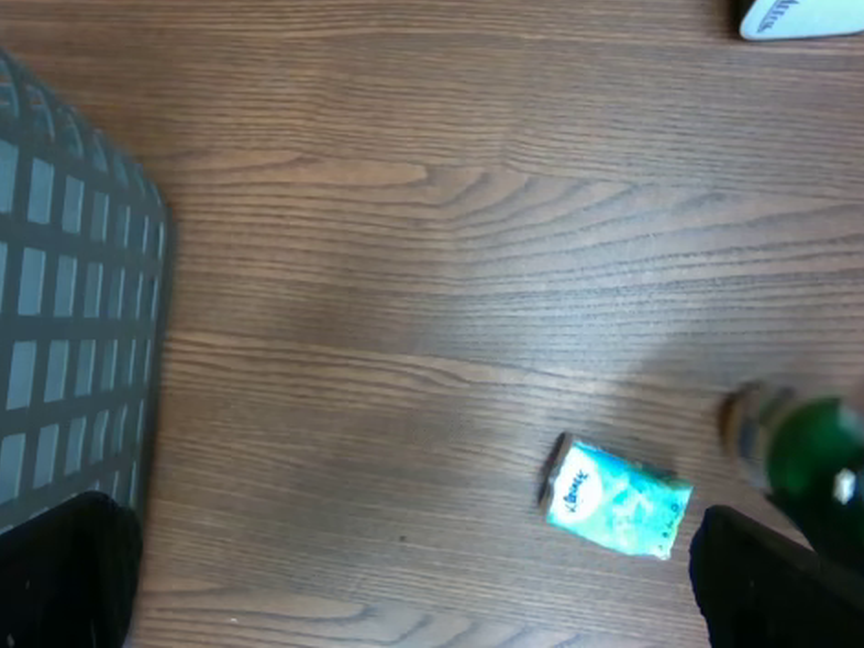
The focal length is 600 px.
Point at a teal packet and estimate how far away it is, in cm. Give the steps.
Location: (617, 502)
Endpoints: (551, 476), (677, 527)
Size in pixels = sqrt((677 - 551)**2 + (527 - 476)**2) = 136 px
Physical size ~ 7.5 cm
Depth = focal length * physical size / size in pixels = 600 * 7.5 / 136 = 33.1 cm
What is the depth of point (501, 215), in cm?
38.2
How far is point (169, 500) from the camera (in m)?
0.393
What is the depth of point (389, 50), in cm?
39.2
